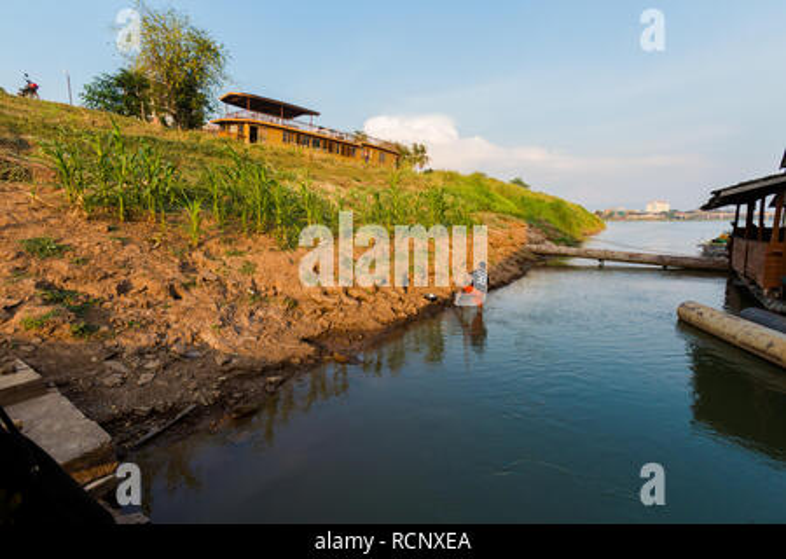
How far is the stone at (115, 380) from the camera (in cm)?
438.7
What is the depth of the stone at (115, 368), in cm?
460.7
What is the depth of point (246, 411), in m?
4.553
